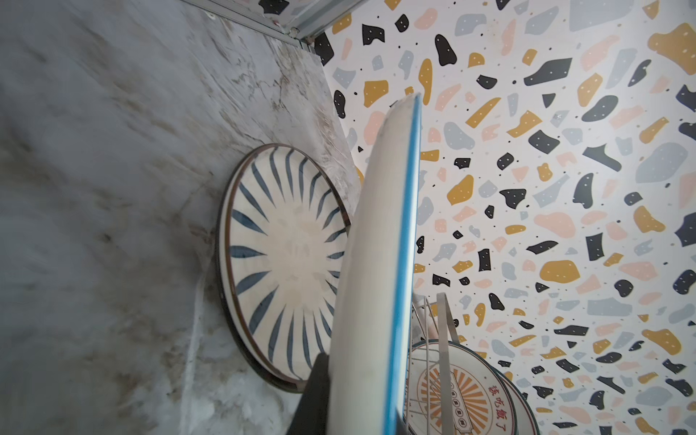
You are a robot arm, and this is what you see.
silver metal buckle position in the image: Not in the image
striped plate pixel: 286,256
